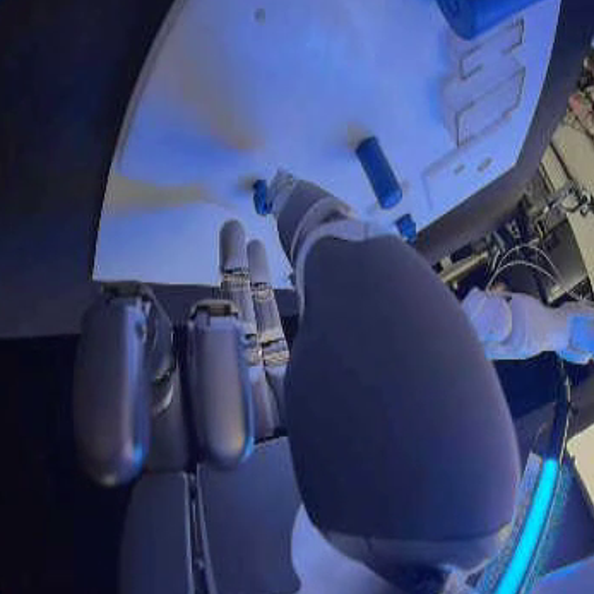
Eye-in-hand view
- the peg at <375, 172> camera depth: 0.128m
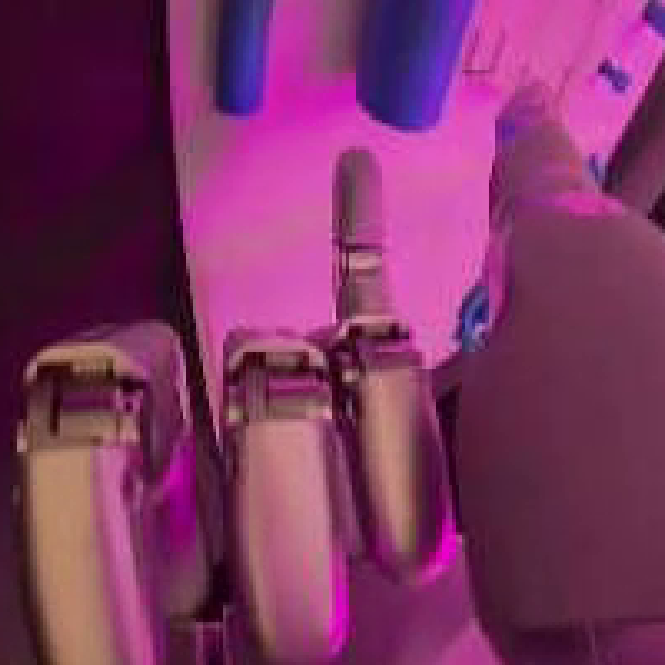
- the thick cylinder at <420, 1> camera depth: 0.115m
